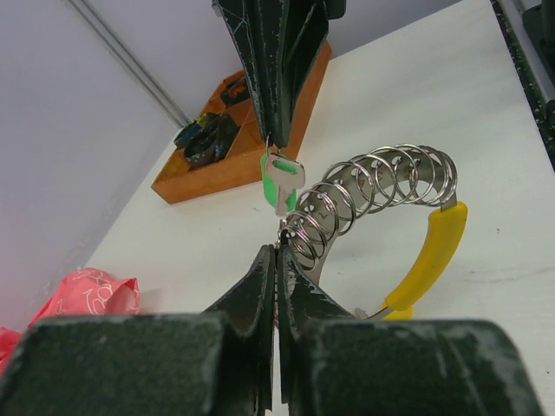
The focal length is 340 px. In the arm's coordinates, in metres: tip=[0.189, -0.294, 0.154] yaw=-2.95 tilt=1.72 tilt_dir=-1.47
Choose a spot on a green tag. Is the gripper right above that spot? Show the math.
Green tag: pixel (270, 190)
Going straight down, the gripper lands at: (394, 370)
Offset right in the image ≈ -0.003 m
Offset up in the image ≈ 0.045 m
Image right, in the arm's axes = (cos(yaw), sin(yaw)) = (cos(-2.95), sin(-2.95)) = (-0.982, -0.190)
Image up, in the arm's axes = (-sin(yaw), cos(yaw)) = (0.190, -0.982)
Move = offset right × image right + offset up × image up = -0.003 × (-0.982, -0.190) + 0.045 × (0.190, -0.982) = (0.011, -0.044) m
Target = tip + move = (0.189, -0.294) + (0.011, -0.044) = (0.200, -0.338) m
Length of the move = √(0.011² + (-0.044)²) = 0.045 m
Lined up (within 0.02 m)? 0.045 ≥ 0.02, so no
